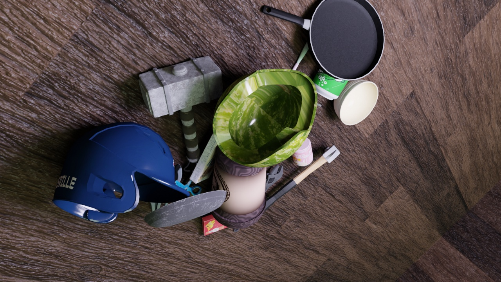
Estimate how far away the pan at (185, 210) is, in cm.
95.4
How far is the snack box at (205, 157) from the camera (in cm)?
98.9
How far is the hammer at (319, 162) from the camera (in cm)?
121.7
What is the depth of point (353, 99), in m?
1.099
